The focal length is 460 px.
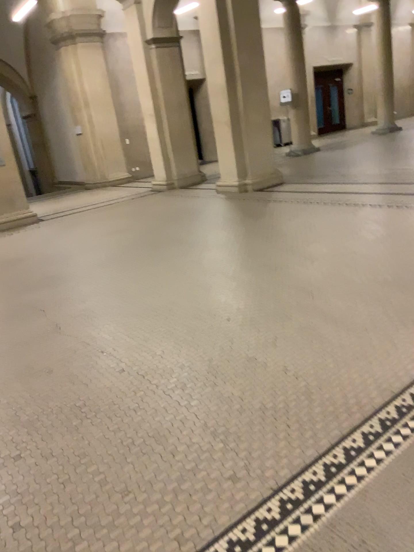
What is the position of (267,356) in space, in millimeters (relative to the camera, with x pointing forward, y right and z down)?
(2711, 364, 510)

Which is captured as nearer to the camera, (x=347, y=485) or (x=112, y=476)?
(x=347, y=485)

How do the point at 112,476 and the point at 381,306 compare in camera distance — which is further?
the point at 381,306

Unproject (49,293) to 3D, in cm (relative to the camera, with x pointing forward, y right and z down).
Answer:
(449, -154, 23)

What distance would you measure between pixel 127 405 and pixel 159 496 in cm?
69

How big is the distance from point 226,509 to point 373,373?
1.09 meters

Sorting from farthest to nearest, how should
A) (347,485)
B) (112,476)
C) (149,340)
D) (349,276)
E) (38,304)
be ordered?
1. (38,304)
2. (349,276)
3. (149,340)
4. (112,476)
5. (347,485)

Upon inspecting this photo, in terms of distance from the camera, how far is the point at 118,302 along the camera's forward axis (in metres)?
3.97

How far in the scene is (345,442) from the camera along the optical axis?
1.93 m

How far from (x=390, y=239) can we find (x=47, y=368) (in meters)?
3.31

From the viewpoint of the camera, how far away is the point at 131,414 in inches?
93.0

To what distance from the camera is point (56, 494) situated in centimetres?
191

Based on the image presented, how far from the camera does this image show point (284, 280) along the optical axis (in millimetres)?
3832

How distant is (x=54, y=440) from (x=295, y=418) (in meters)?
1.19

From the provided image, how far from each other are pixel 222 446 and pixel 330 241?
10.2 ft

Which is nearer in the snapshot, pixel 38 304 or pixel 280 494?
pixel 280 494

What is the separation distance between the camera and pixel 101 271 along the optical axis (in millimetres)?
4883

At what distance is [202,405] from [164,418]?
8.1 inches

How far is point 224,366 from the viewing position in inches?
105

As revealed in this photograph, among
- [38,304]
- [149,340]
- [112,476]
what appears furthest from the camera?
[38,304]

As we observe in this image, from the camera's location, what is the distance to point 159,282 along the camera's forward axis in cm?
427

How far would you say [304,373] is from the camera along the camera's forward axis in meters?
2.47

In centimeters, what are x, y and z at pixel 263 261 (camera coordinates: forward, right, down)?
(439, 55, -9)
